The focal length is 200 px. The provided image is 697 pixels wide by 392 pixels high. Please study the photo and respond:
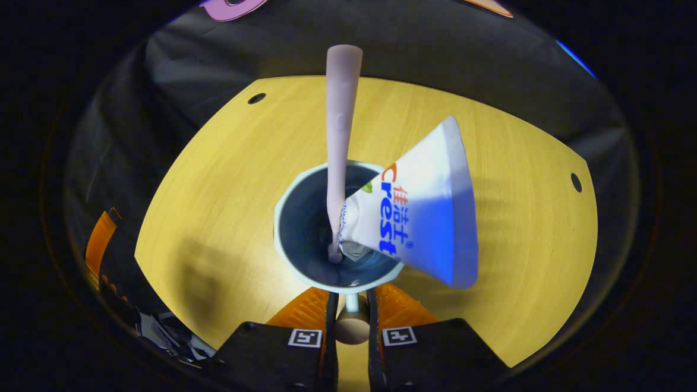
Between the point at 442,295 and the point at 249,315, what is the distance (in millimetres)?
241

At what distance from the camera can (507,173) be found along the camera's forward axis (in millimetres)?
220

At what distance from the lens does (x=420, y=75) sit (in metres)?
0.317

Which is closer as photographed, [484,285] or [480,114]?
[484,285]

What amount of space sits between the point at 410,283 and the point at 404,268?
0.067ft

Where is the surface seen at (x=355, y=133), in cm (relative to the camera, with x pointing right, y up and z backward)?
(1.0, 11.1, -28.7)

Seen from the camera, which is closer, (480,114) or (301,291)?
(301,291)

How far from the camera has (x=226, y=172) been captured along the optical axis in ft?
0.946

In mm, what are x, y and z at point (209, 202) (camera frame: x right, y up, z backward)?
(-240, -12, -265)

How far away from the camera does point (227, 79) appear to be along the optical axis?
44.3 cm

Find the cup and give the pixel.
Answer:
(291,215)

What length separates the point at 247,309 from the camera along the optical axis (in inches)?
7.18

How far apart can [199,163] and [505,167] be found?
585 mm

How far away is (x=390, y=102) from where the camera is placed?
31.7 centimetres

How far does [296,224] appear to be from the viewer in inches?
4.73

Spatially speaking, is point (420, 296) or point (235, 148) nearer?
point (420, 296)

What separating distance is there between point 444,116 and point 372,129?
143 mm

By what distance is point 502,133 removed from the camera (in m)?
0.256
